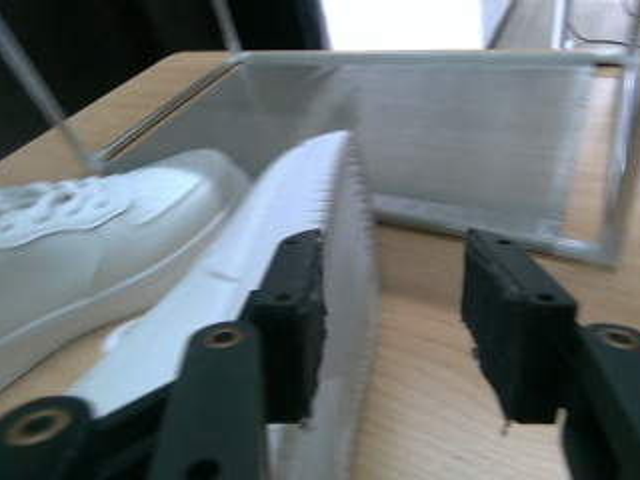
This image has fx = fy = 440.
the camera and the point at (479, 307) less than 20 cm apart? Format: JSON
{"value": true}
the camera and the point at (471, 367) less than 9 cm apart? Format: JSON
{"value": false}
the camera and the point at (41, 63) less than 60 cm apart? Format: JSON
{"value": false}
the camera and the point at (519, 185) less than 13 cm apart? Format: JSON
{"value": false}
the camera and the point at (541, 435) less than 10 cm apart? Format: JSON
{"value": false}
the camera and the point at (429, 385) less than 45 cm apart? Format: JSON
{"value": true}
